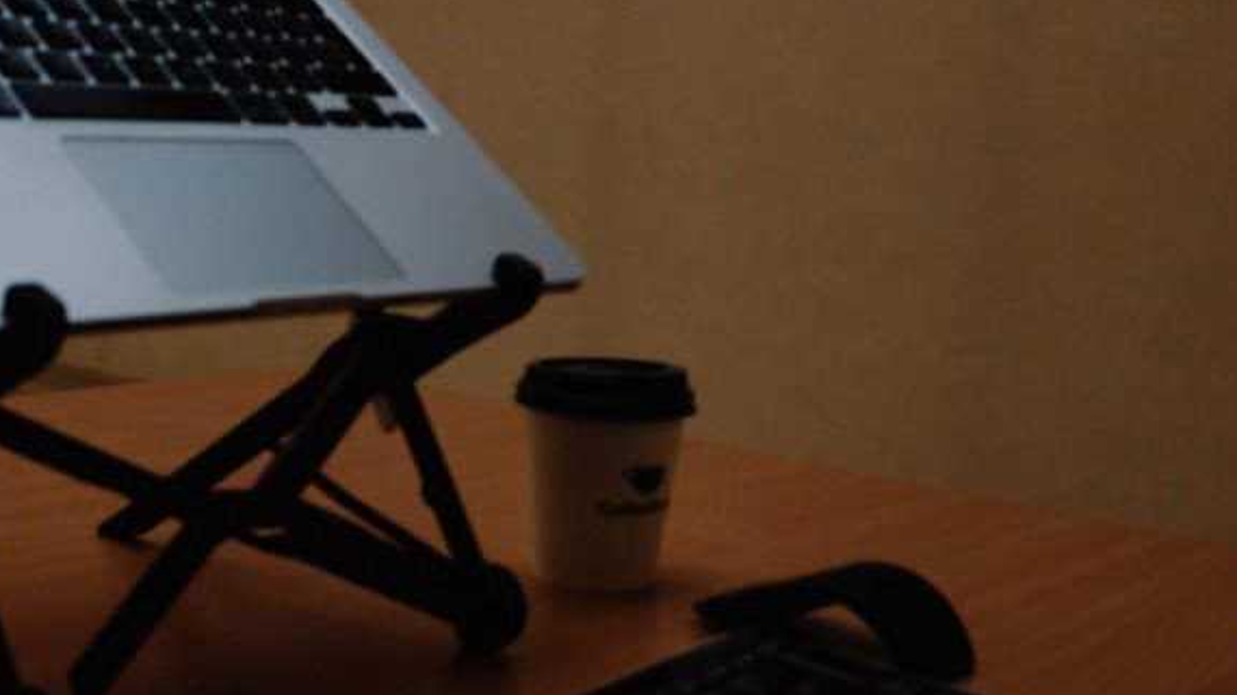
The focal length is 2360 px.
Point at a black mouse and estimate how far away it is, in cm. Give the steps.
Location: (869, 602)
Edge pixels: (700, 600), (969, 635)
Span in pixels = √((969 − 700)² + (635 − 600)²) = 271 px
True span ≈ 11.5 cm
Depth = focal length × true span ÷ span in pixels = 2360 × 11.5 ÷ 271 = 100.1 cm
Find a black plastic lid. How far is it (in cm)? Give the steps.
Location: (607, 388)
Edge pixels: (521, 384), (694, 395)
Span in pixels = √((694 − 521)² + (395 − 384)²) = 173 px
True span ≈ 7.8 cm
Depth = focal length × true span ÷ span in pixels = 2360 × 7.8 ÷ 173 = 106.4 cm
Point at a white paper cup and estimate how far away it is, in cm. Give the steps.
Location: (601, 466)
Edge pixels: (594, 589), (609, 360)
Span in pixels = √((609 − 594)² + (589 − 360)²) = 229 px
True span ≈ 10.5 cm
Depth = focal length × true span ÷ span in pixels = 2360 × 10.5 ÷ 229 = 108.2 cm
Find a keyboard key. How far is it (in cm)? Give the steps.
Location: (124, 102)
Edge pixels: (18, 96), (237, 113)
Span in pixels = √((237 − 18)² + (113 − 96)²) = 220 px
True span ≈ 8.6 cm
Depth = focal length × true span ÷ span in pixels = 2360 × 8.6 ÷ 220 = 92.3 cm
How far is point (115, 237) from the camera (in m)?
0.866
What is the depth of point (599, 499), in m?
1.078
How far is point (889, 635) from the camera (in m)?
0.997
